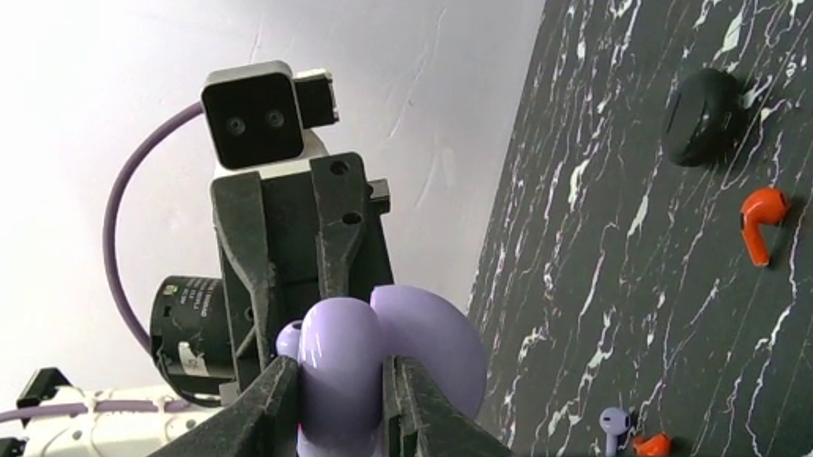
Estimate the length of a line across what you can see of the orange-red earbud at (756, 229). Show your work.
Real span ≈ 2.8 cm
Opposite edges: (748, 252), (772, 187)
Span in the image = sqrt((772 - 748)^2 + (252 - 187)^2) = 69 px
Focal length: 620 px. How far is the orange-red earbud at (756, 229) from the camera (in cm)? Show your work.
Depth = focal length * real span / span in the image = 620 * 2.8 / 69 = 25.2 cm
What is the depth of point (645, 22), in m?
0.430
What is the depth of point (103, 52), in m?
0.723
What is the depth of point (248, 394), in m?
0.111
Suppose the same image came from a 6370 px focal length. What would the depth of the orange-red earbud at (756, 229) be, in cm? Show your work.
Depth = focal length * real span / span in the image = 6370 * 2.8 / 69 = 258.5 cm
